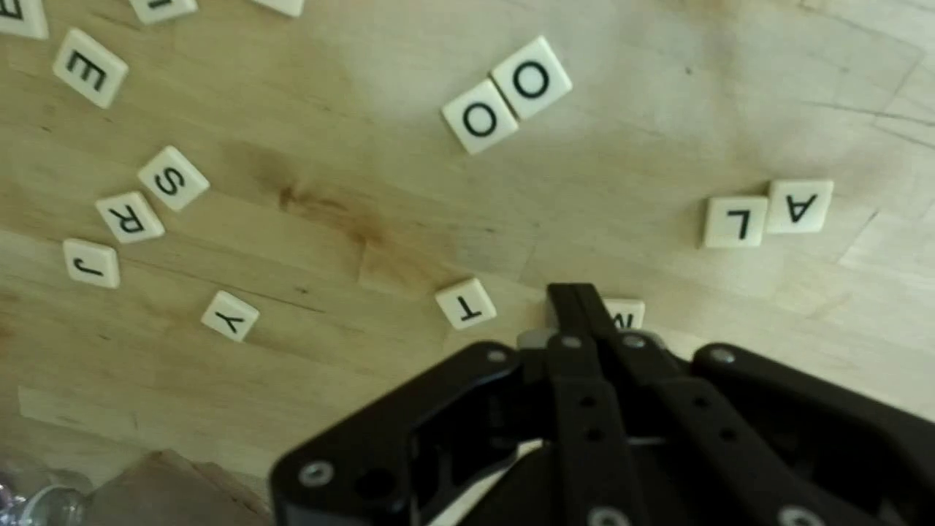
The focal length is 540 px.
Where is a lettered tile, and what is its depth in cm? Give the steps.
Pixel: (530, 77)
Edges: (505, 96), (559, 61)
Apparent span = √((559 − 505)² + (96 − 61)²) = 64 px
Actual span ≈ 1.9 cm
Distance from the camera = focal length × actual span / apparent span = 540 × 1.9 / 64 = 16.0 cm
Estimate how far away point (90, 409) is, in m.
0.27
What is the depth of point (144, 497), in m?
0.30
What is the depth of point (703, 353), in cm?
12.2
